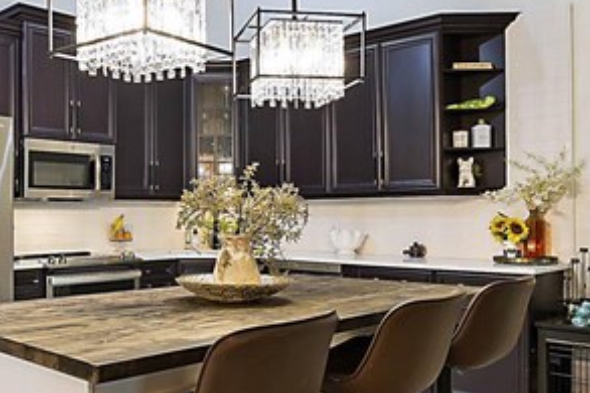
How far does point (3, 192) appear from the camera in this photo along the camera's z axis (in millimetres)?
3923

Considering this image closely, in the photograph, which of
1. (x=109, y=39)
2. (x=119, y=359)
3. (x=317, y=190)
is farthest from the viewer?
(x=317, y=190)

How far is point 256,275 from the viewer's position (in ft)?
8.06

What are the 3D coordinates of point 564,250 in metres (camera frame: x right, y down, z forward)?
(1.67, 0.35, 4.53)

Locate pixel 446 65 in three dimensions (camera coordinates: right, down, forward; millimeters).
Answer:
(980, -859, 4790)

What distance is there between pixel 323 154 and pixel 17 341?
3782 mm

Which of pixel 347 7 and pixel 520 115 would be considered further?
pixel 347 7

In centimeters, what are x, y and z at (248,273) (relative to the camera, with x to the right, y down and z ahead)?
(-17, 28, 245)

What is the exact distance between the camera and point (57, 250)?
500 cm

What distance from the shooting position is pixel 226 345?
1425 millimetres

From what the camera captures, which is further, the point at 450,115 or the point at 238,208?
the point at 450,115

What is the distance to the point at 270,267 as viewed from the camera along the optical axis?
109 inches

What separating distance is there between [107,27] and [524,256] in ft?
10.4

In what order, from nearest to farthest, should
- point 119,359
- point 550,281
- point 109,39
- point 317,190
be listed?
point 119,359
point 109,39
point 550,281
point 317,190

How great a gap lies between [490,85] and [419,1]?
0.86 m

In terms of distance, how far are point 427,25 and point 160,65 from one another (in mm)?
2703

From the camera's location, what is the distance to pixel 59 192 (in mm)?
4636

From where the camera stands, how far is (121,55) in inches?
94.2

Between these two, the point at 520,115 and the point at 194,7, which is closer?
the point at 194,7

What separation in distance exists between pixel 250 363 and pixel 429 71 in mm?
3642

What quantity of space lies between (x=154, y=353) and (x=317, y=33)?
1.79 m

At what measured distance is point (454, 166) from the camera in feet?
16.0

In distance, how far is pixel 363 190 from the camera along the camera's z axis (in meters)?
5.03
